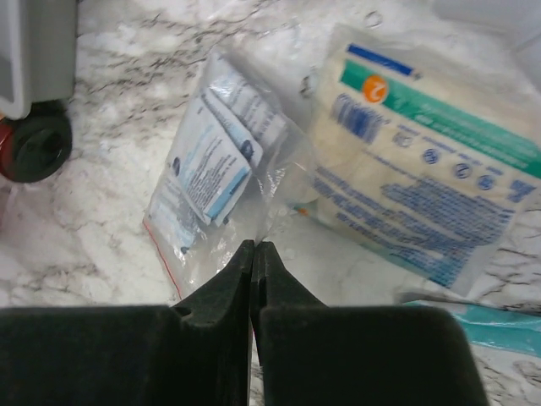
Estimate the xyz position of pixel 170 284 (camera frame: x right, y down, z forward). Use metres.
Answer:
(-0.070, 0.055, 0.229)

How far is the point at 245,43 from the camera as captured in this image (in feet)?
0.47

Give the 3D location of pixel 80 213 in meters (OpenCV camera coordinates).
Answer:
(-0.138, 0.006, 0.238)

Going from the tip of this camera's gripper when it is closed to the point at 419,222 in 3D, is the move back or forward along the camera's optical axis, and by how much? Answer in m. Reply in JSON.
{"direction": "back", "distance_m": 0.020}

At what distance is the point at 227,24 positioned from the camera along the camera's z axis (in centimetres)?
14.5

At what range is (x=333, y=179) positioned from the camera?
0.14 metres

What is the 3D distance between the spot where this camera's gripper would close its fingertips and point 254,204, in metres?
0.02

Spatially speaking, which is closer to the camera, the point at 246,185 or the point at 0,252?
the point at 246,185

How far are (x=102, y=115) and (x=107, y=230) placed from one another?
0.08 metres

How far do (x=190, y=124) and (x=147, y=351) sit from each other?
140 mm

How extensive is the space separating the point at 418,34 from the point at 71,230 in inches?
10.13

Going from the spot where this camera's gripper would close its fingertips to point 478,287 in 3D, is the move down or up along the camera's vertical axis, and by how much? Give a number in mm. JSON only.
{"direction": "down", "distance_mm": 18}

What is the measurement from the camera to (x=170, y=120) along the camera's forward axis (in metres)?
0.18

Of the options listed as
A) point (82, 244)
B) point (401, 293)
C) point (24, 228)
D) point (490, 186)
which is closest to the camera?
point (490, 186)

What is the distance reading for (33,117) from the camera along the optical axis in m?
0.18

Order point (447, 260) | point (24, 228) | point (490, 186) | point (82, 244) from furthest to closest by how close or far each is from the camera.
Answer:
point (24, 228), point (82, 244), point (447, 260), point (490, 186)

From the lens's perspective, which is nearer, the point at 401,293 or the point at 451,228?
the point at 451,228

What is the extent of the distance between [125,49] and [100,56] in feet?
0.06

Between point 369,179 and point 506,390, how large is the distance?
129mm

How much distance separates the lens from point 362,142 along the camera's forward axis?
0.423 feet

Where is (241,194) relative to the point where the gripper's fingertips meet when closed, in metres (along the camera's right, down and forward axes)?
(-0.007, -0.023, 0.005)

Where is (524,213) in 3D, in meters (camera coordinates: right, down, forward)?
(0.098, 0.003, 0.128)

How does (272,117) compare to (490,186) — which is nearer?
(490,186)

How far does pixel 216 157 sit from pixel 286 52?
0.05m

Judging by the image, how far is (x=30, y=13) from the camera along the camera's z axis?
5.85 inches

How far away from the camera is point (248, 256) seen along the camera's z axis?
0.389ft

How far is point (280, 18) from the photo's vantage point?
135mm
